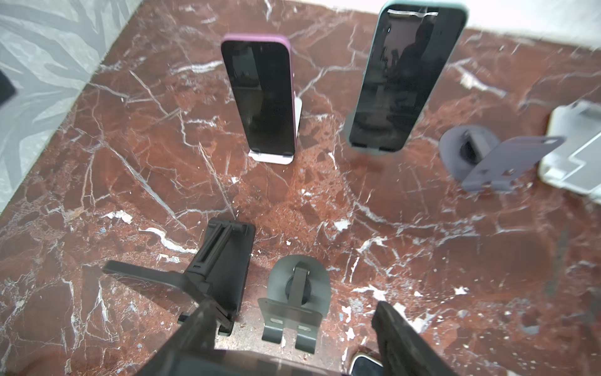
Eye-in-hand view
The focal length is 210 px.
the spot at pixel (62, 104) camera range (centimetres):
45.7
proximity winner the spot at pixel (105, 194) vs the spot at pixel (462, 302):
spot at pixel (462, 302)
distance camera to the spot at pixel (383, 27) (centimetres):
19.0
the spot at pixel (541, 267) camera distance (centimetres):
25.6
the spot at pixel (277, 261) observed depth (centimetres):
29.2
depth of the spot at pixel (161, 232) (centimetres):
32.1
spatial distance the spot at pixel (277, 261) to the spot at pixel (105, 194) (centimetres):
30.5
